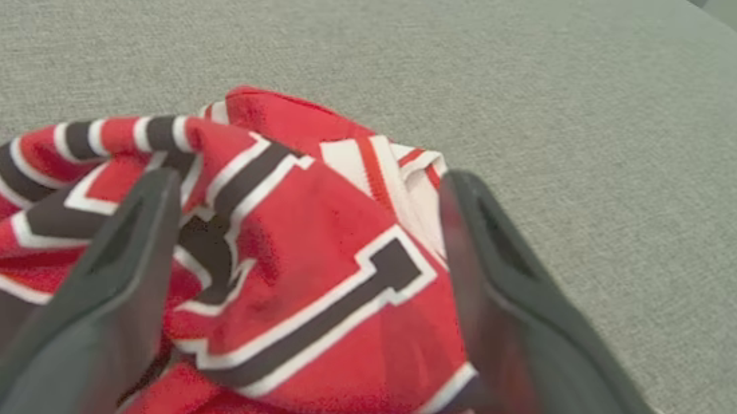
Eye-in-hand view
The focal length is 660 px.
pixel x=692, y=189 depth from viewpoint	338 millimeters
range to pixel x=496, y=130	311 millimeters
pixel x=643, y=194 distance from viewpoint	318 millimeters
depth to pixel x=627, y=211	303 millimeters
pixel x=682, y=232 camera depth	307 millimeters
